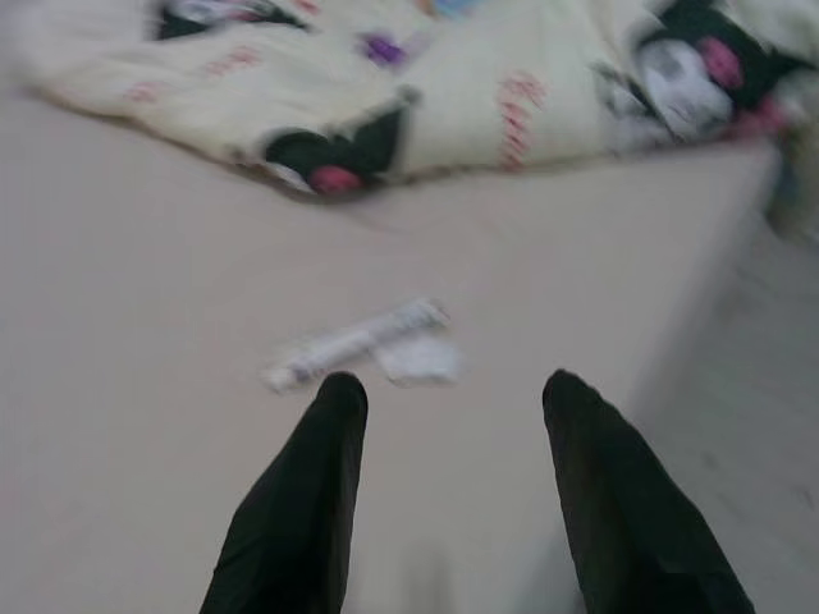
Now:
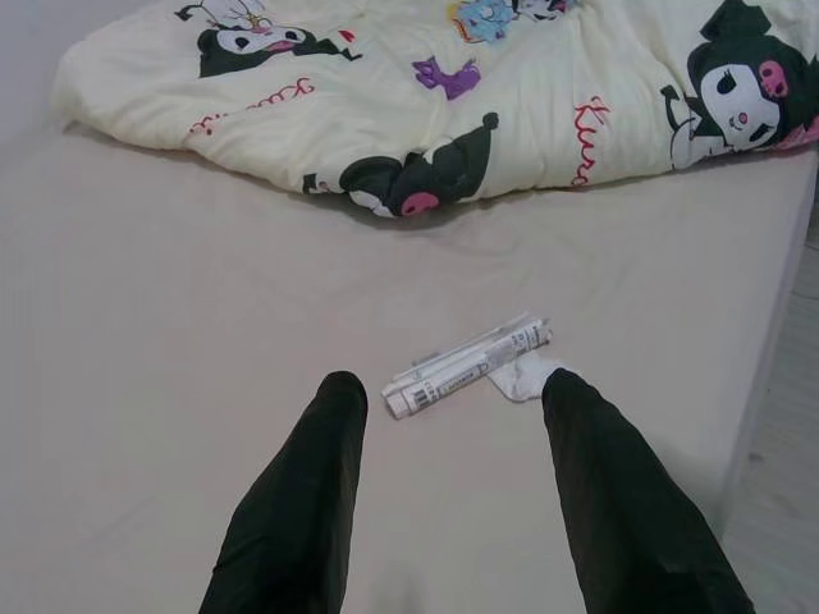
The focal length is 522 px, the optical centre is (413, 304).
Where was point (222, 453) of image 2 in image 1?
[101, 415]
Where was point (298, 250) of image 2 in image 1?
[217, 220]
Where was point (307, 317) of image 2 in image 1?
[211, 288]
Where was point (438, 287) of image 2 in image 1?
[345, 264]
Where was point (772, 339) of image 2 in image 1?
[680, 335]
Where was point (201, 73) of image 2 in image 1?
[150, 38]
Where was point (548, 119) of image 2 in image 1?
[474, 96]
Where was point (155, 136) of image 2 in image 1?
[98, 101]
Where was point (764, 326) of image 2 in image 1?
[673, 322]
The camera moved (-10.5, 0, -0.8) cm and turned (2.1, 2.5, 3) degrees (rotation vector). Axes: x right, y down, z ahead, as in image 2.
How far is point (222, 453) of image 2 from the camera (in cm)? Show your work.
Same point in image 1: (101, 415)
Lens distortion: small
Without the rotation = (101, 415) rotated by (-2.1, -2.5, -3) degrees = (73, 456)
Disparity in x = 73 - 222 = -149 px
Pixels from centre = 73 - 413 = -340 px
Depth = (focal length * move right - pixels from centre * move ahead) / disparity = (522 * (-10.5) - (-340) * (-0.8)) / (-149) = (-5481 - 272) / (-149) = -5753 / (-149) = 38.6 cm
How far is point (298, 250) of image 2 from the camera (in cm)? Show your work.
Same point in image 1: (217, 220)
Lens distortion: small
Without the rotation = (217, 220) rotated by (-2.1, -2.5, -3) degrees = (188, 249)
Disparity in x = 188 - 298 = -110 px
Pixels from centre = 188 - 413 = -225 px
Depth = (focal length * move right - pixels from centre * move ahead) / disparity = (522 * (-10.5) - (-225) * (-0.8)) / (-110) = (-5481 - 180) / (-110) = -5661 / (-110) = 51.5 cm
